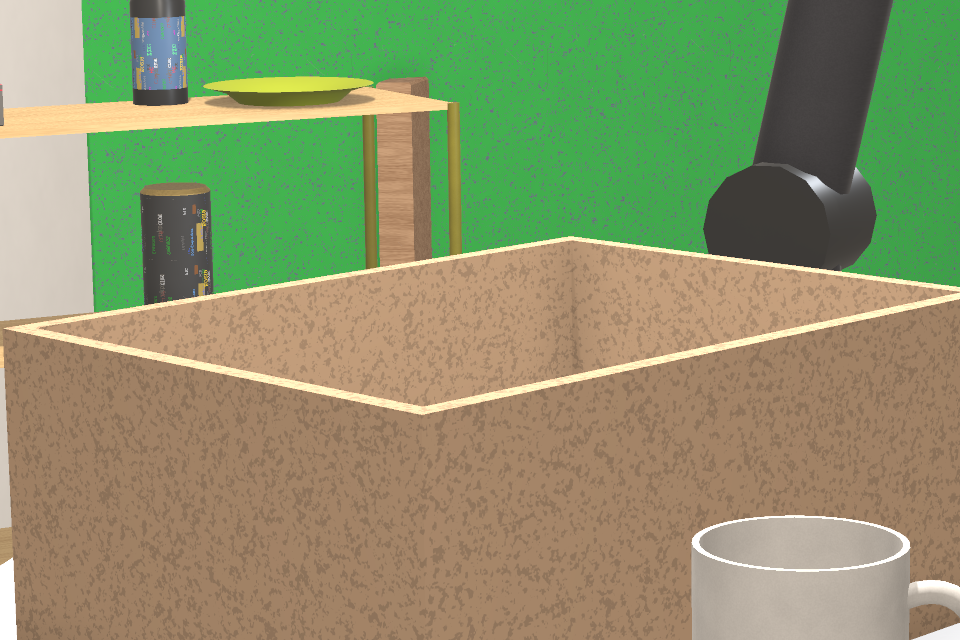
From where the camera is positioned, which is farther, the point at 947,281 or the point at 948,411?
the point at 947,281

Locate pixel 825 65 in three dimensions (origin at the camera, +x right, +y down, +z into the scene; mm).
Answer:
(215, -159, 1695)

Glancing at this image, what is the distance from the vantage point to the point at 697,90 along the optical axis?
14.333ft

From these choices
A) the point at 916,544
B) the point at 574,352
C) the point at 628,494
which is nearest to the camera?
the point at 628,494

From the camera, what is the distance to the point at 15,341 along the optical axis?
4.331 ft

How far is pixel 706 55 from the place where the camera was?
14.325 ft

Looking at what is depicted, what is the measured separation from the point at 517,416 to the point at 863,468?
24.7cm

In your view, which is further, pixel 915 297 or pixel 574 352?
pixel 574 352

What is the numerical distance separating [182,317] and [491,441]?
295mm

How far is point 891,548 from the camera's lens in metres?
1.16

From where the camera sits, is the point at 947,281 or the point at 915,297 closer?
the point at 915,297

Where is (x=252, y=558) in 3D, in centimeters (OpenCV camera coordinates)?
(-10.1, 10.6, 120.8)

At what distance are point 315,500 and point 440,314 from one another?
1.178 feet

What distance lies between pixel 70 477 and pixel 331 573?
0.19 meters

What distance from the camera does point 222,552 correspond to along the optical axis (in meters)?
1.22

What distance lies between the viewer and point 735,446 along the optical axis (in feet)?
4.13

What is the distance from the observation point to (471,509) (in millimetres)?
1141

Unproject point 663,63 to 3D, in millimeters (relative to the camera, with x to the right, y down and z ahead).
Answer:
(293, -409, 4333)

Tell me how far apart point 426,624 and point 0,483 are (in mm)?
1854

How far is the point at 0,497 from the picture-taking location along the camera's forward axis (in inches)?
114.87

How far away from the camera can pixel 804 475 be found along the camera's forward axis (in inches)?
51.05

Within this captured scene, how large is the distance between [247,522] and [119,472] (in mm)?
94

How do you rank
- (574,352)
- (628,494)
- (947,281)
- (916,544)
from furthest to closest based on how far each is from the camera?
(947,281) → (574,352) → (916,544) → (628,494)
